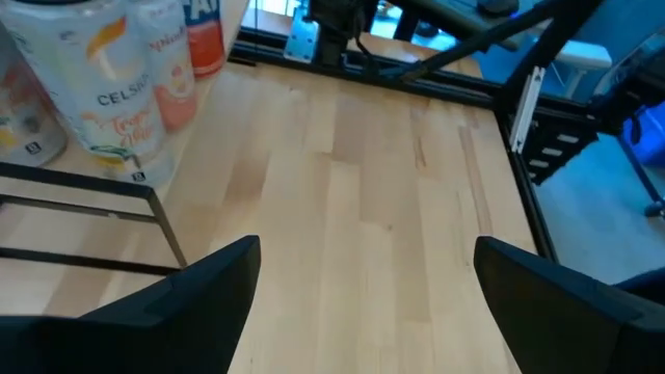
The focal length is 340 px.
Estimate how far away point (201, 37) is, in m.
0.315
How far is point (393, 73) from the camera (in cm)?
63.9
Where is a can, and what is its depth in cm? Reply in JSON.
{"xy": [75, 35], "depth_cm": 16.1}
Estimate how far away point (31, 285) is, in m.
0.349
